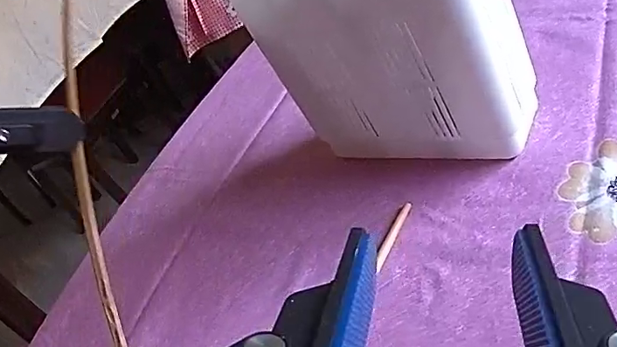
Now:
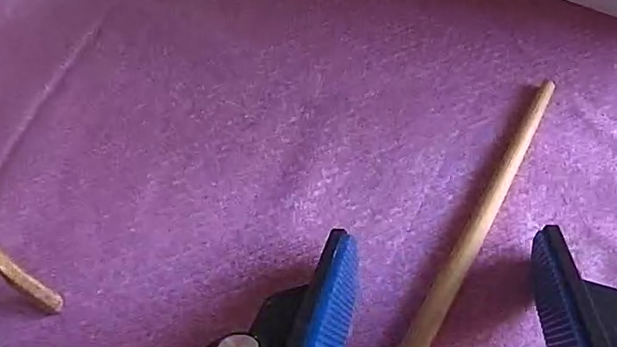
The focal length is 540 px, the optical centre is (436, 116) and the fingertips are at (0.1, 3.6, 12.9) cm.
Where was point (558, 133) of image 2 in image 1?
[412, 227]
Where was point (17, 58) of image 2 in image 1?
[142, 258]
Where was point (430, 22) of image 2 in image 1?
[354, 190]
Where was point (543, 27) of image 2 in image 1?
[410, 176]
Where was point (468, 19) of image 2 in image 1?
[372, 184]
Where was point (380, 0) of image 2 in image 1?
[330, 185]
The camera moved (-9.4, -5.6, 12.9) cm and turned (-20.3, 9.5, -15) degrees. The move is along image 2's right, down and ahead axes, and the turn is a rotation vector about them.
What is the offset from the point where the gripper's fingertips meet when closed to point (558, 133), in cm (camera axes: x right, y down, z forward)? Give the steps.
Same point in image 1: (412, 227)
Lens distortion: small
With the camera's turn undone = (412, 227) rotated by (20.3, -9.5, 15) degrees = (318, 13)
Shift in x = 318 - 558 = -240 px
Pixels from centre = 318 - 436 = -118 px
Depth = (focal length * move right - pixels from centre * move ahead) / shift = (540 * (-9.4) - (-118) * 12.9) / (-240) = (-5076 - (-1522.2)) / (-240) = -3553.8 / (-240) = 14.8 cm
Right of the camera = (x - centre x) * depth / focal length = (558 - 436) * 14.8 / 540 = 3.3 cm
Down from the camera = (y - centre y) * depth / focal length = (133 - 116) * 14.8 / 540 = 0.5 cm
Offset = (right, down, depth) - fingertips = (3.3, 0.5, 14.8) - (0.1, 3.6, 12.9) = (3.2, -3.1, 1.9) cm
Between the fingers? no
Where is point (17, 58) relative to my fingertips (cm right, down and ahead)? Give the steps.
Same point in image 1: (142, 258)
Lens distortion: too large to triangulate
Estimated depth ~ 18.1 cm
Right of the camera ~ -18.2 cm
Down from the camera ~ -2.5 cm
Offset = (right, down, depth) - fingertips = (-18.2, -2.5, 18.1) - (0.1, 3.6, 12.9) = (-18.3, -6.1, 5.2) cm
Between the fingers? no
